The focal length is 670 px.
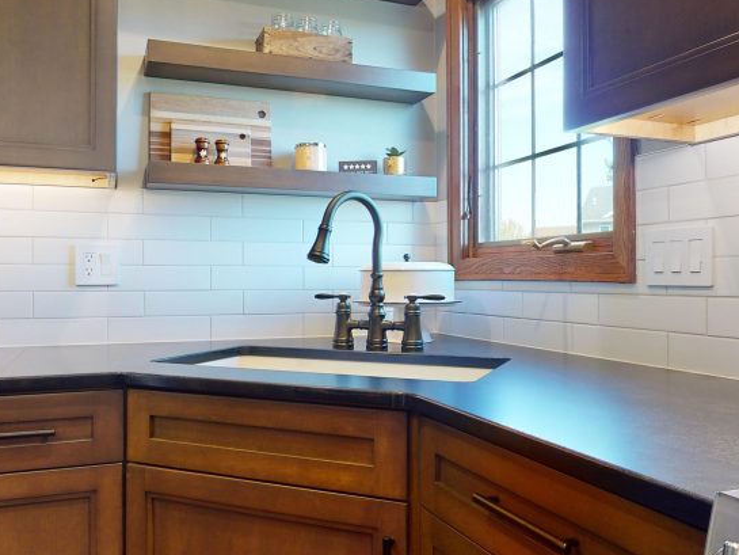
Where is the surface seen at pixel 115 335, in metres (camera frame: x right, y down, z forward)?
(-0.77, 0.18, 2.04)

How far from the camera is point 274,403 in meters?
1.33

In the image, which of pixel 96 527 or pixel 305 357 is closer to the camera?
pixel 96 527

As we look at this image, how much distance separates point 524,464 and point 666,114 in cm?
73

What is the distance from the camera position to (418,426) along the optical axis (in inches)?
47.5

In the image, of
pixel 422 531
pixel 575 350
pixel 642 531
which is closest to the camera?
pixel 642 531

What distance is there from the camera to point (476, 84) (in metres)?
2.26

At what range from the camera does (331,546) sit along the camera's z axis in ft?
4.28

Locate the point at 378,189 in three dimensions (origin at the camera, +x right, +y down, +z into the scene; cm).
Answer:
(3, -28, 211)

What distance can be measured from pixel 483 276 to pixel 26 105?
4.43ft

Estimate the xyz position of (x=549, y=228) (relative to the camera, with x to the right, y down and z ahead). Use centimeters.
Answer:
(52, -14, 193)

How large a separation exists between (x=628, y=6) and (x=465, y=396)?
0.71 m

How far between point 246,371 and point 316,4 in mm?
1380

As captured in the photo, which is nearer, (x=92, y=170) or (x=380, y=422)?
(x=380, y=422)

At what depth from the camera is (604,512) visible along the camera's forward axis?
2.47ft

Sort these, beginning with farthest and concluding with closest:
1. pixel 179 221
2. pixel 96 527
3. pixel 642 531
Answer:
pixel 179 221
pixel 96 527
pixel 642 531

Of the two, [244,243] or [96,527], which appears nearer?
[96,527]

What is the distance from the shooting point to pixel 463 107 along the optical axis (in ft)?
7.45

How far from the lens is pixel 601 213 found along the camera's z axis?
5.61 feet

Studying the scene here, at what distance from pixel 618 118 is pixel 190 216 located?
1379 millimetres

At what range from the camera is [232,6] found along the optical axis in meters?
2.18

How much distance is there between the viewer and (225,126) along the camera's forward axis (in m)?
2.11

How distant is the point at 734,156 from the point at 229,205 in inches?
56.7
